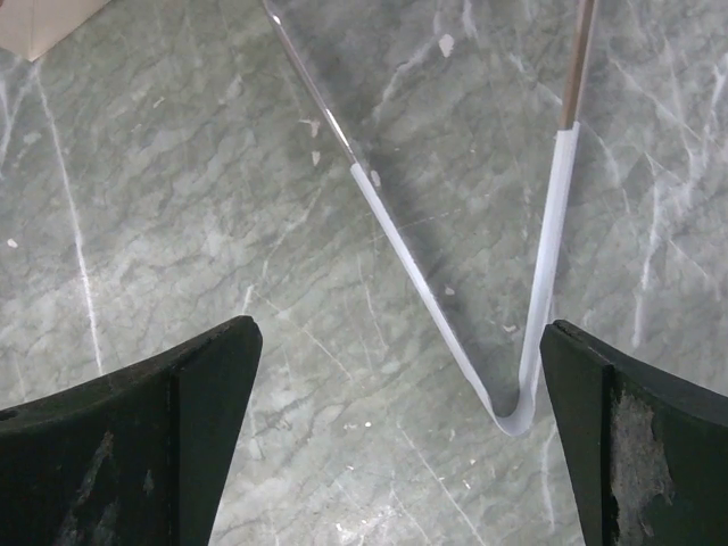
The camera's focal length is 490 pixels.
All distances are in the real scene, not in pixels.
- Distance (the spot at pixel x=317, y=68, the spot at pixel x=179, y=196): 3.7 in
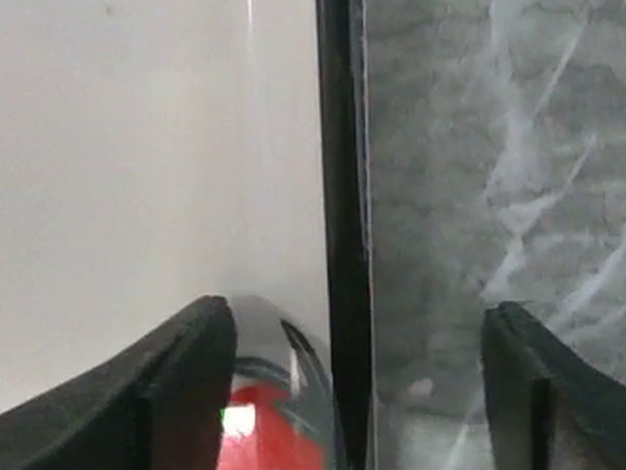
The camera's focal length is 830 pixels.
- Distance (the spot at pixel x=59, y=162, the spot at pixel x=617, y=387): 4.0 in
